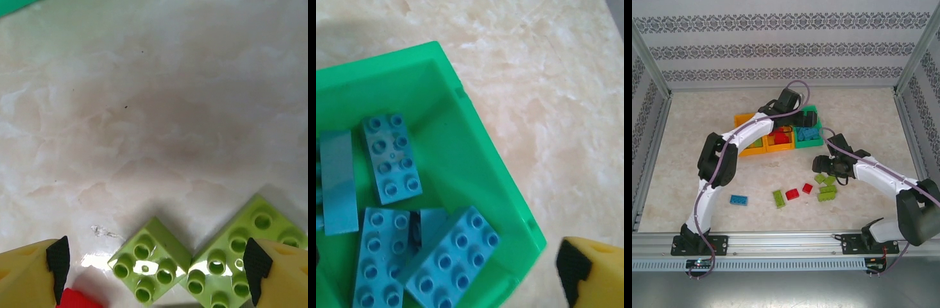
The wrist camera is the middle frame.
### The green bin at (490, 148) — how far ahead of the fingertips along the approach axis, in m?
0.067 m

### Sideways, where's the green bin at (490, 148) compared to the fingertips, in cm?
right 3.2 cm

